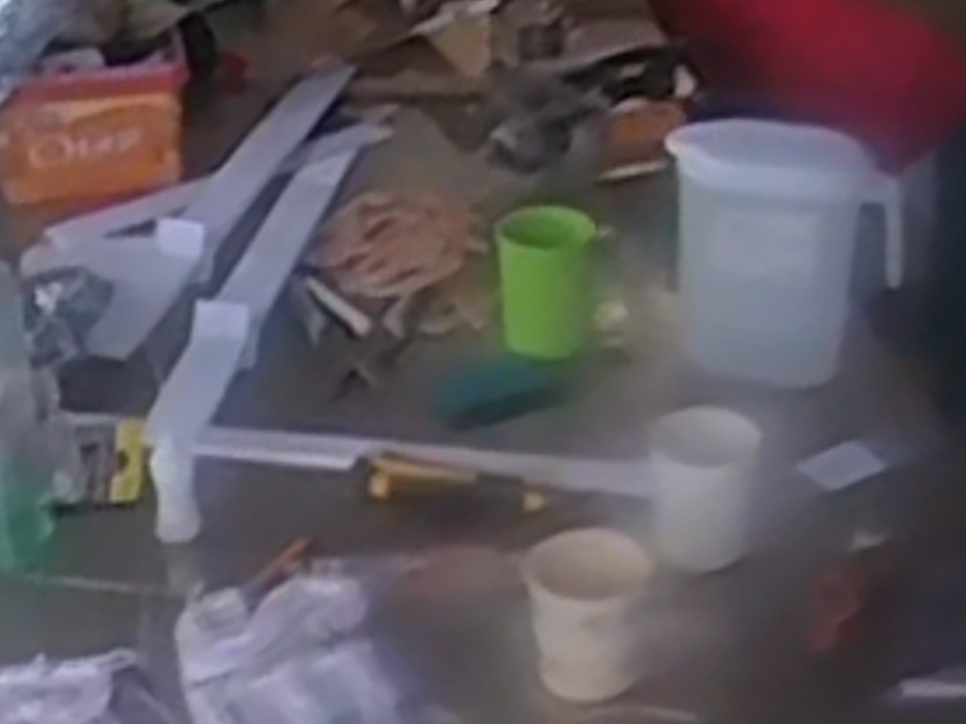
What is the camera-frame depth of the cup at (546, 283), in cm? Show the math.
Opposite edges: (546, 203), (546, 362)
Real span across the line of sight: about 12.0 cm
Apparent span = 362 - 203 = 159 px
Focal length: about 1950 px
Depth = focal length * real span / apparent span = 1950 * 12.0 / 159 = 147.2 cm
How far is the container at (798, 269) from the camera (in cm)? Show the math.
Opposite edges: (781, 122), (781, 388)
Real span across the line of sight: about 19.8 cm
Apparent span = 388 - 122 = 266 px
Depth = focal length * real span / apparent span = 1950 * 19.8 / 266 = 145.2 cm
